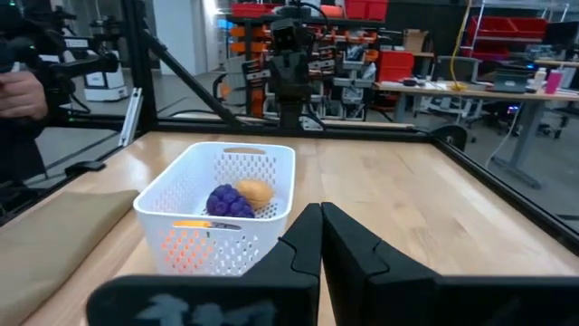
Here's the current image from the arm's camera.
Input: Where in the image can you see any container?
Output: x=220, y=208
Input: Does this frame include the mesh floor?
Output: nope
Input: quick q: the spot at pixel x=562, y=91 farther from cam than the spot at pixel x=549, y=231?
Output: yep
